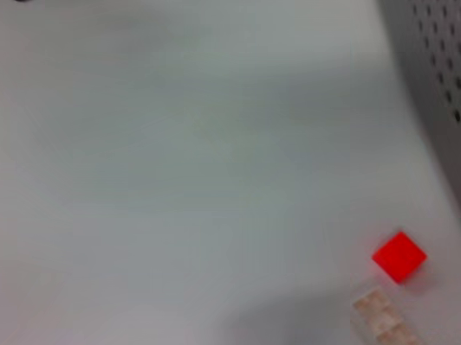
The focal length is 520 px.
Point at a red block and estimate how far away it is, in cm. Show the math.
Location: (399, 254)
Endpoints: (384, 272), (414, 242)
Size in pixels = sqrt((414 - 384)^2 + (272 - 242)^2) = 42 px
Real size: about 1.9 cm
Distance from the camera = focal length * real size / size in pixels = 520 * 1.9 / 42 = 23.5 cm
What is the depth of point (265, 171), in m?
0.261
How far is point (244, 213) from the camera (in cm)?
25.0
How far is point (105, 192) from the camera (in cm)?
25.8
